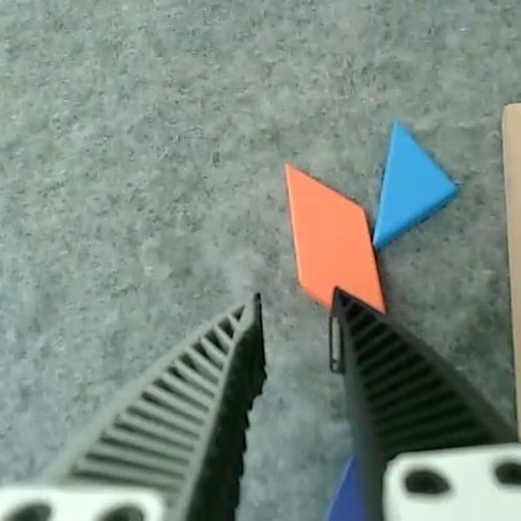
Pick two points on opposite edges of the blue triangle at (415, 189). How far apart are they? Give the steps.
Physical span: about 2.4 cm
Edge pixels: (383, 184), (454, 196)
Span in the image = sqrt((454 - 383)^2 + (196 - 184)^2) = 72 px
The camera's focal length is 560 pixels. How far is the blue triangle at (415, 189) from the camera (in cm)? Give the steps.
Depth = focal length * physical span / span in the image = 560 * 2.4 / 72 = 18.7 cm
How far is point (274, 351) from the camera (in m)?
0.177
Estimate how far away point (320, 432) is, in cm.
16.5
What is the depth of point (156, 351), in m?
0.182
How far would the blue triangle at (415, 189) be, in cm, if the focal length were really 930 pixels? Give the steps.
Depth = focal length * physical span / span in the image = 930 * 2.4 / 72 = 31.0 cm
